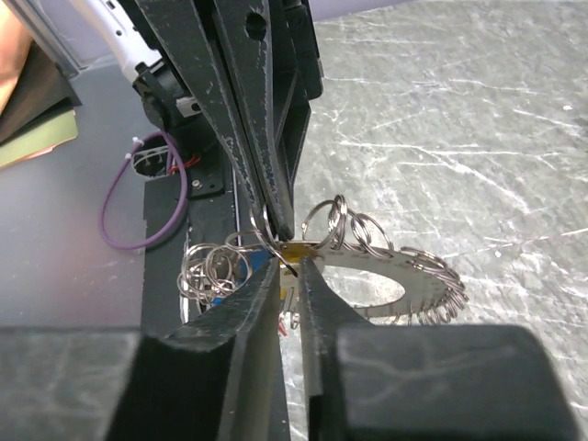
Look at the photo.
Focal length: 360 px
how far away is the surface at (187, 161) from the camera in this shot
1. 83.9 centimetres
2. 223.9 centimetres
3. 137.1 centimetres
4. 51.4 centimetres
4
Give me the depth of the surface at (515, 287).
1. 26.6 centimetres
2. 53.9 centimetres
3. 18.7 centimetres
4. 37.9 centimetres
4
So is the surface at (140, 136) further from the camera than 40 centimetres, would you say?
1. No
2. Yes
2
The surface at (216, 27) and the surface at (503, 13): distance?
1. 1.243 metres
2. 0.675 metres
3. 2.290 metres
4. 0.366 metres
2
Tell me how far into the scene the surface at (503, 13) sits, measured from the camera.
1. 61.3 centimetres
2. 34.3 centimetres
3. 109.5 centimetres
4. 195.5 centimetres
1
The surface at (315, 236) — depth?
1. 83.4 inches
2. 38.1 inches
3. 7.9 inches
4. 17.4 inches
4
